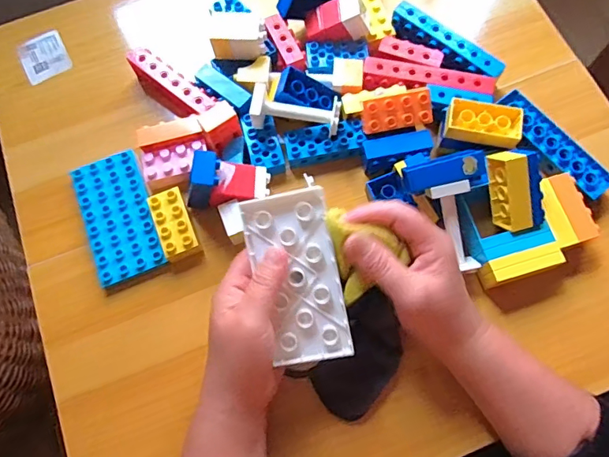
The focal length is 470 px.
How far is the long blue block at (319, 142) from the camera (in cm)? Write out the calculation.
Opposite edges: (285, 150), (364, 133)
True size ≈ 7.9 cm
Size in pixels = √((364 - 285)² + (150 - 133)²) = 81 px
Distance from the camera = focal length · true size / size in pixels = 470 · 7.9 / 81 = 45.8 cm
